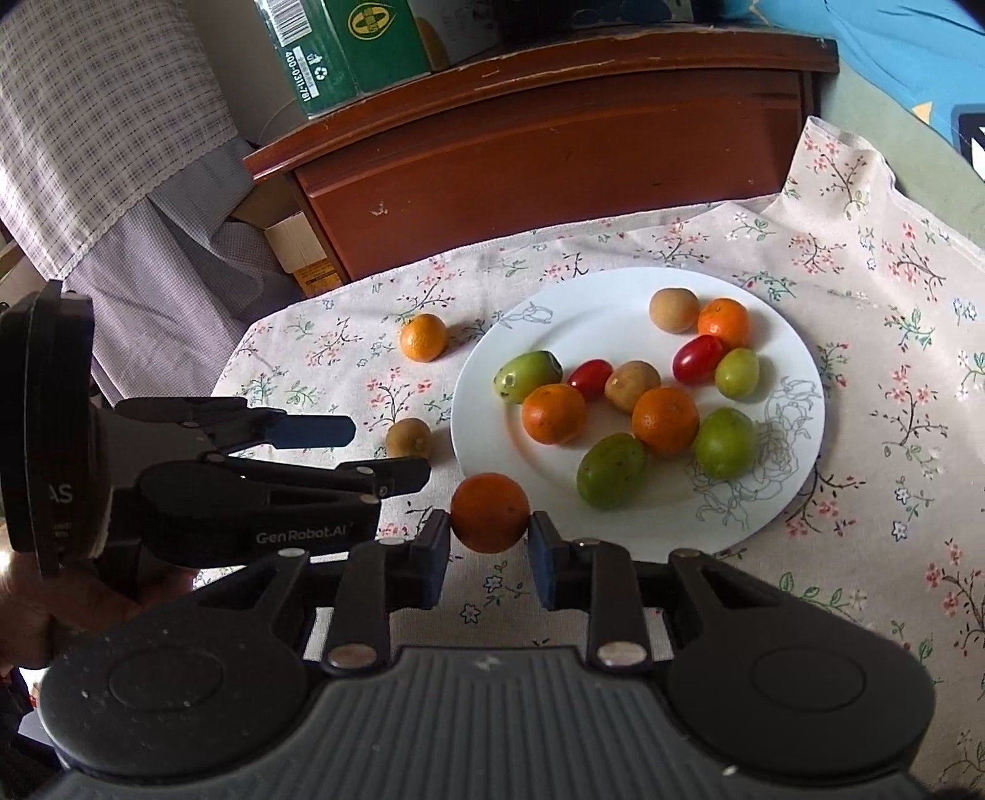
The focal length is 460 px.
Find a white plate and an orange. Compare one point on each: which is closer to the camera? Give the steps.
White plate: pixel (593, 315), depth: about 28.7 cm
Orange: pixel (490, 506), depth: about 13.8 cm
Depths: 13.8 < 28.7
Closer to the camera: orange
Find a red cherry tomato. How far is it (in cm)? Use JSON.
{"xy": [695, 362], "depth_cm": 22.2}
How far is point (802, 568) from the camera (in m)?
0.154
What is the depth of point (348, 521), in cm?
15.1
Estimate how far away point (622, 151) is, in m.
0.302
